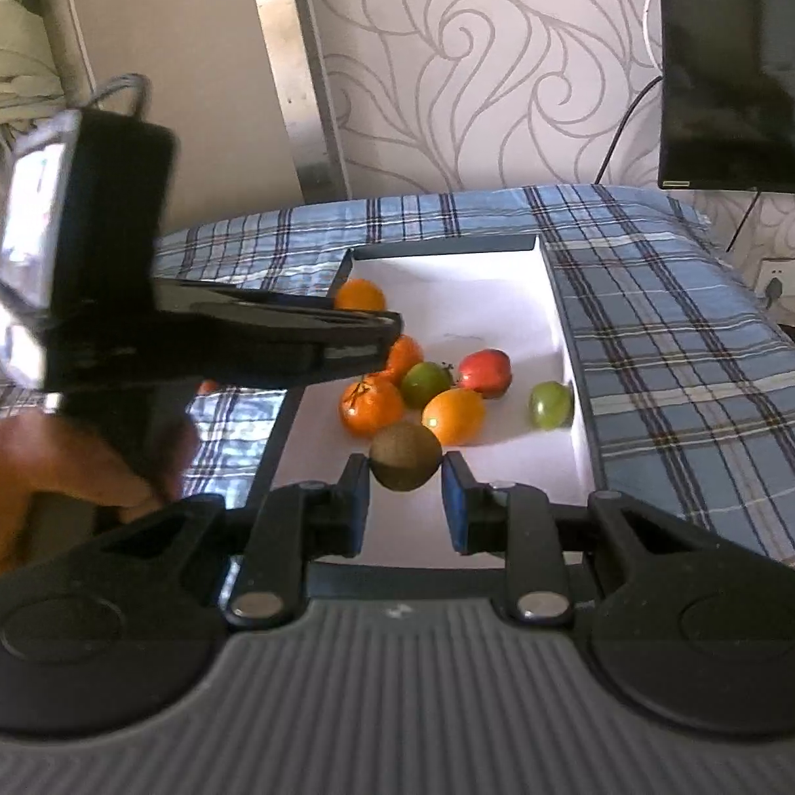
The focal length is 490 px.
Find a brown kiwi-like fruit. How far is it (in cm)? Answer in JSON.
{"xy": [406, 450], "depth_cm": 12.7}
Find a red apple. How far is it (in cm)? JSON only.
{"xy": [483, 370], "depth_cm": 29.4}
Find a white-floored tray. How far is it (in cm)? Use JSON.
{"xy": [476, 299], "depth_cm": 40.1}
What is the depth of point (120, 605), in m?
0.049
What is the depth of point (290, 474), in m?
0.268
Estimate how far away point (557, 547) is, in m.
0.070
